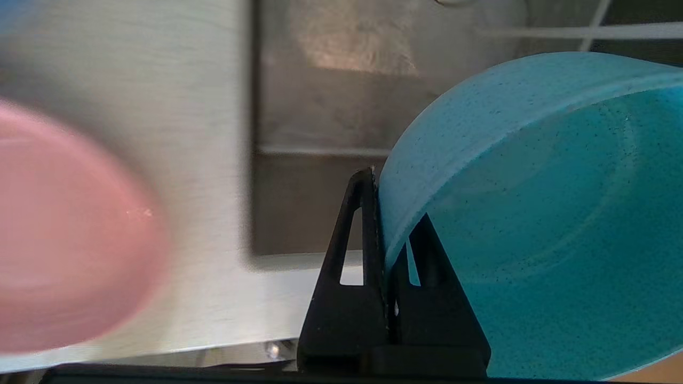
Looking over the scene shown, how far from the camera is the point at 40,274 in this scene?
247mm

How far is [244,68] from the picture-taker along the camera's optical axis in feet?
0.716

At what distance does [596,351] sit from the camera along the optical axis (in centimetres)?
12.7

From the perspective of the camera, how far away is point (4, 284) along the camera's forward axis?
24.3cm

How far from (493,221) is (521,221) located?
12 mm

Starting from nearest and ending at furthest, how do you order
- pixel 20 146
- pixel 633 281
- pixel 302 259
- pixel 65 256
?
1. pixel 633 281
2. pixel 20 146
3. pixel 65 256
4. pixel 302 259

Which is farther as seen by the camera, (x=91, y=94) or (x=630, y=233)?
(x=91, y=94)

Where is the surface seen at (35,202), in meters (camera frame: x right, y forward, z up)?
(-0.197, 0.219, -0.004)

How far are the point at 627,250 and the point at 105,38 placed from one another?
267 mm

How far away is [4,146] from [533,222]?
0.920 feet

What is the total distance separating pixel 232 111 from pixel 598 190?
20.4cm

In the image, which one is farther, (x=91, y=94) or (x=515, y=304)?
(x=91, y=94)

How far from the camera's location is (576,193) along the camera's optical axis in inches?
5.55

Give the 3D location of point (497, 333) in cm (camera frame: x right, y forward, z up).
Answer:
(6.4, 14.2, -5.7)

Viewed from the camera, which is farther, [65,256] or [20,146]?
[65,256]

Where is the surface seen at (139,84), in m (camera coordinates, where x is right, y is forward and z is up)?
(-0.119, 0.202, 0.065)

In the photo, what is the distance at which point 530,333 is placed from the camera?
0.456 feet

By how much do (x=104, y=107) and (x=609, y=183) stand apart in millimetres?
258

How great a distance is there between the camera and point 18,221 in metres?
0.224

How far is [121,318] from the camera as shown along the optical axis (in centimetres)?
25.8

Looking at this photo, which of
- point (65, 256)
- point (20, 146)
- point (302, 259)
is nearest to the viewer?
point (20, 146)

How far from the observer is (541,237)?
15.1cm

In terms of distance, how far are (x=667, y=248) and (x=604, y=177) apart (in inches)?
1.23
